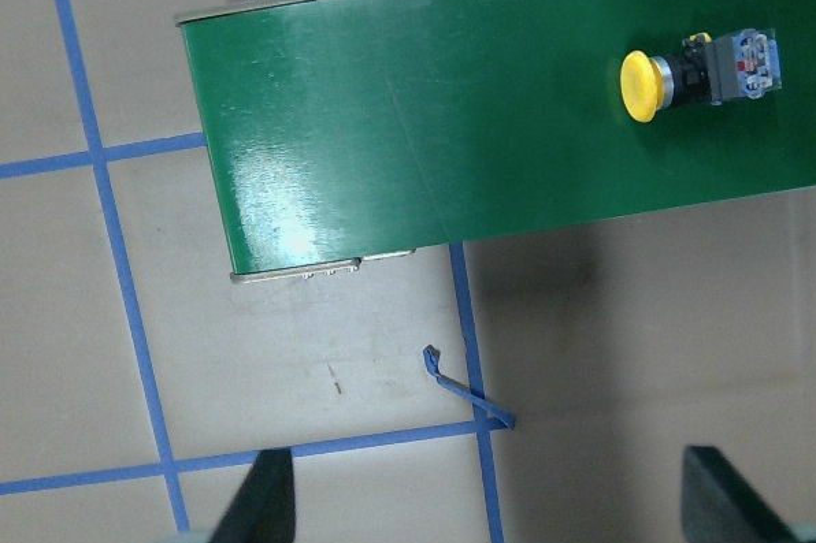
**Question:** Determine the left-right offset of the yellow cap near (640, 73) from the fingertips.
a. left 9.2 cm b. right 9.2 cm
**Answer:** b.

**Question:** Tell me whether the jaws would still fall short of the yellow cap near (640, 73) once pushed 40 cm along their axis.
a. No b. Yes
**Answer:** a.

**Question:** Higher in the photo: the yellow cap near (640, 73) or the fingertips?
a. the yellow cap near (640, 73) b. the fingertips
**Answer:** a.

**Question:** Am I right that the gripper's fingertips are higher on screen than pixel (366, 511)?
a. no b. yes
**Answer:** b.

